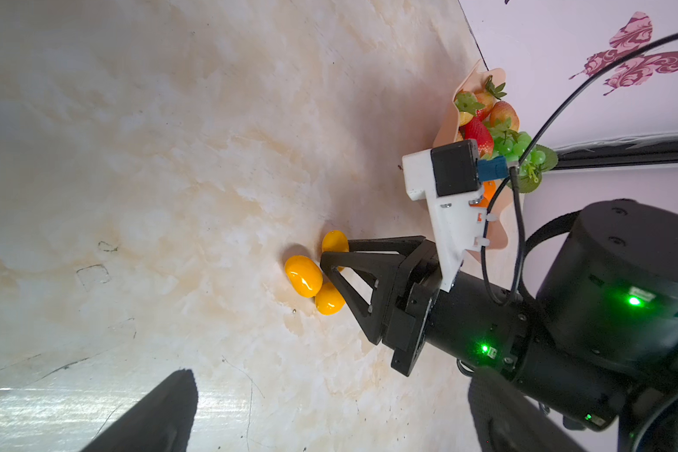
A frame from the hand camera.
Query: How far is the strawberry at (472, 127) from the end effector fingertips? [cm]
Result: 38.0 centimetres
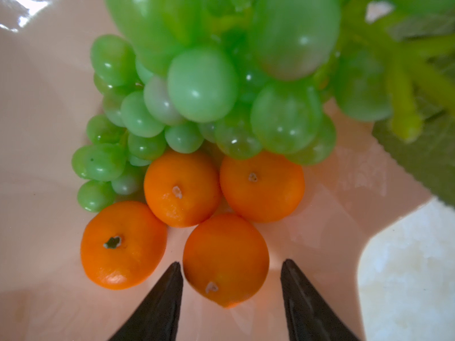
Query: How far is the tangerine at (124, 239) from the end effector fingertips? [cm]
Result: 5.9 centimetres
